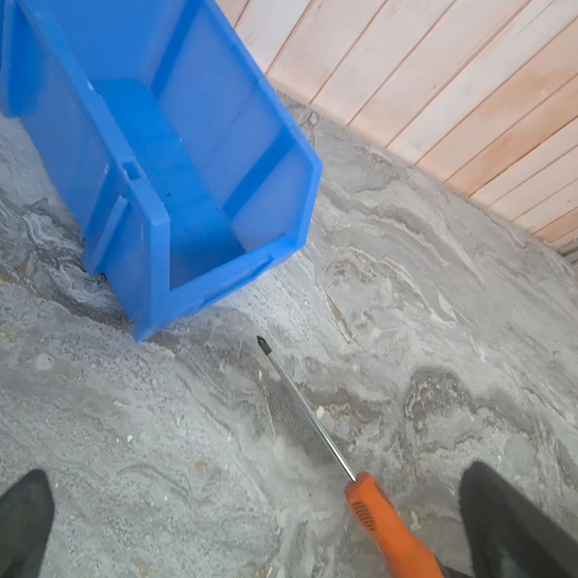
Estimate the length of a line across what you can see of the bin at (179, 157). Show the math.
Actual size ≈ 17.0 cm
Edges: (40, 154), (232, 29)
Apparent size = √((232 − 40)² + (154 − 29)²) = 229 px
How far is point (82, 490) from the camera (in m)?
0.24
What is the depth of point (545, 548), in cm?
6.9
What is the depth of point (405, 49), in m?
0.53
